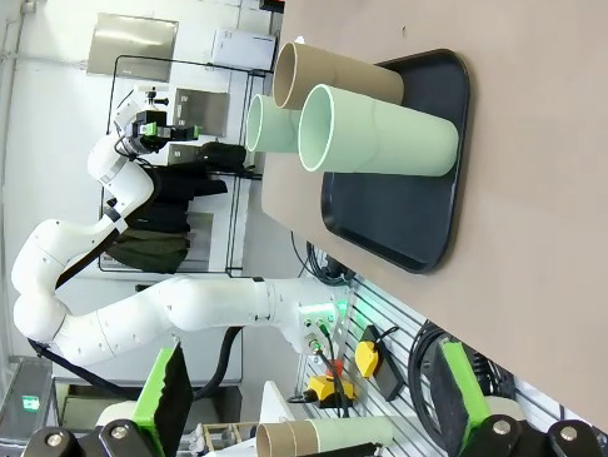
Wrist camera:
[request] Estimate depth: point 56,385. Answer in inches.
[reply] 154.3 in, roughly.
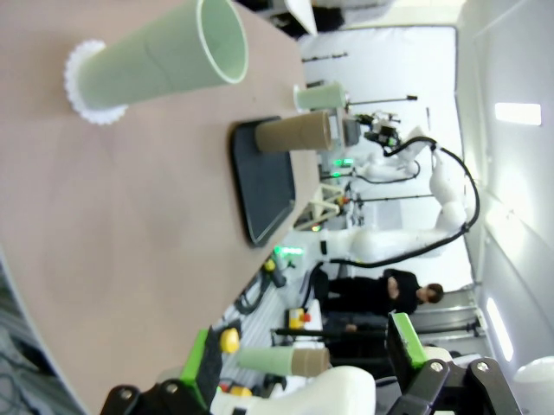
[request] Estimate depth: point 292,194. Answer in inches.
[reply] 34.2 in, roughly.
